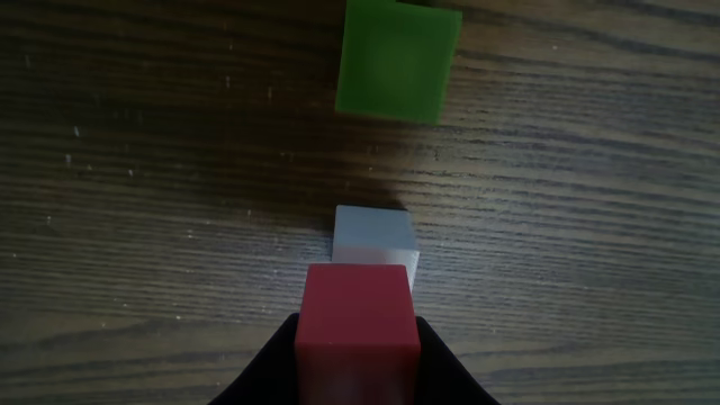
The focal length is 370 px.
front-most of the pale grey cube @ (x=375, y=234), the green cube @ (x=396, y=59): The green cube
front-most of pixel (x=171, y=168), the red cube @ (x=359, y=309): The red cube @ (x=359, y=309)
front-most of pixel (x=250, y=145), pixel (x=593, y=298): Pixel (x=250, y=145)
front-most of pixel (x=215, y=66), pixel (x=232, y=273): Pixel (x=215, y=66)
camera depth of pixel (x=144, y=108): 11.4 cm
line length the green cube @ (x=396, y=59) to pixel (x=38, y=186): 12.9 cm
